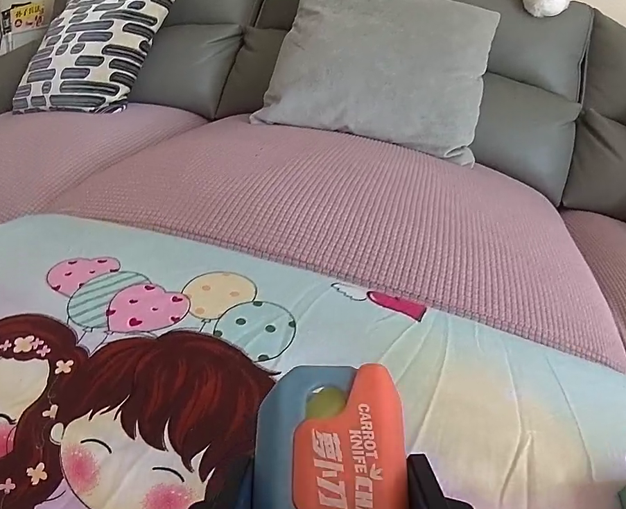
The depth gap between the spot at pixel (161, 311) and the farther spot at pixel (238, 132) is 417 millimeters.
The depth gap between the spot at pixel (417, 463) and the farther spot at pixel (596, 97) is 712 millimeters.
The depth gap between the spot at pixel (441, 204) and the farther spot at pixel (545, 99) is 258 millimeters.
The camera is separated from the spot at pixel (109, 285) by 322 millimeters.
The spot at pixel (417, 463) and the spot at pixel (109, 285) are 298 millimeters apart.
